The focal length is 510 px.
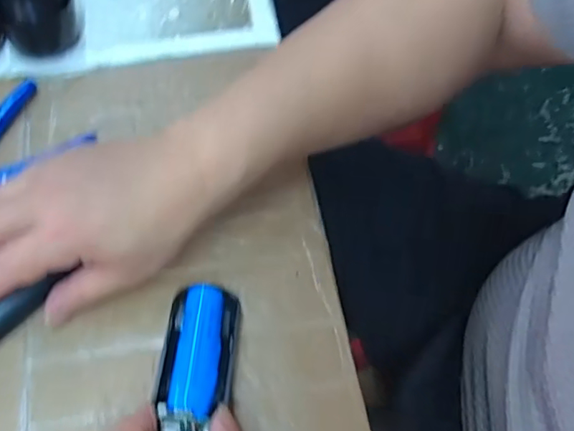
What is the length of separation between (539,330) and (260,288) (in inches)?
6.24

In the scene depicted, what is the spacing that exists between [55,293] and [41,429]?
0.259 feet

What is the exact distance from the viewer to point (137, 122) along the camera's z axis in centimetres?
37.5

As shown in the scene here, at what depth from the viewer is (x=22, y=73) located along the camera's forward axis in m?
0.384

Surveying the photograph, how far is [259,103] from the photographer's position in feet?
0.928

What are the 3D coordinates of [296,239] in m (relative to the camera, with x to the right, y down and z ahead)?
(0.004, 0.017, 0.347)

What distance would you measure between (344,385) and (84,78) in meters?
0.295

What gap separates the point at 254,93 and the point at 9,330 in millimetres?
203

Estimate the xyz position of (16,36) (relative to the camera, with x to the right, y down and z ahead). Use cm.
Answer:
(-21.1, -13.9, 37.7)

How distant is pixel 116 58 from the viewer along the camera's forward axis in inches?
15.73

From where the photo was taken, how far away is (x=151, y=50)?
407 mm

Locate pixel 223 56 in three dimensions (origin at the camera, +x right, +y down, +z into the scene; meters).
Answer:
(-0.052, -0.124, 0.409)

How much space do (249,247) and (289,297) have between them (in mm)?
42

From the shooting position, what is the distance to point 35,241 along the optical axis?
256 mm

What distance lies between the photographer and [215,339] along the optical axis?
0.920 ft

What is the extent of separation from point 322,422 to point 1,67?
354 millimetres

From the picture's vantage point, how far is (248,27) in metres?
0.427

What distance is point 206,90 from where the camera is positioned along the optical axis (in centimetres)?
39.6
